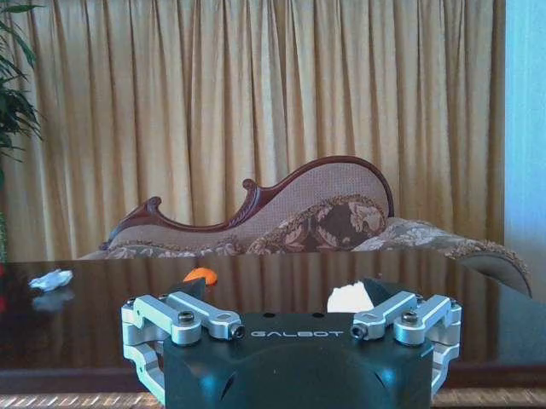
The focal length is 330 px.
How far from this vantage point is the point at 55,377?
1.080 feet

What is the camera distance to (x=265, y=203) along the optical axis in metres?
1.942

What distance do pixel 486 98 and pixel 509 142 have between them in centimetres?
58.4

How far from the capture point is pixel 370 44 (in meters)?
2.371

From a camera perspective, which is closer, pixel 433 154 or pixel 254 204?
pixel 254 204

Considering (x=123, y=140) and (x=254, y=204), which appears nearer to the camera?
(x=254, y=204)

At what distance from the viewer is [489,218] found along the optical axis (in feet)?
7.970

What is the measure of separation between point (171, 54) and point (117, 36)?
0.426 m

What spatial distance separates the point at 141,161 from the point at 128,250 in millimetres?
986

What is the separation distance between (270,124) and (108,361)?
2175 millimetres

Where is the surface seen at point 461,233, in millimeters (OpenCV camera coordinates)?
(1418, 193, 2445)

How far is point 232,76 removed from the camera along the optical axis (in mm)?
2411

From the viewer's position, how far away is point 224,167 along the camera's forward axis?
245.7 cm

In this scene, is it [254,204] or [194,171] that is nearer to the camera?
[254,204]

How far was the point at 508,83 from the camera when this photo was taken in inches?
75.88

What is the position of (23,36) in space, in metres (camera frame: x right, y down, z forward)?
(-1.781, -1.239, 2.401)

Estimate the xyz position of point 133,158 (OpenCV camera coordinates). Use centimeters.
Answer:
(-101.0, -35.7, 247.5)

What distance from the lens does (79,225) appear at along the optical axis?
2.506 meters

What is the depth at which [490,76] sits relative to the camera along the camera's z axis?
233.6cm

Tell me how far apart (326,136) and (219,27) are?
3.596 feet

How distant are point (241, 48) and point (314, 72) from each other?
54.7 centimetres
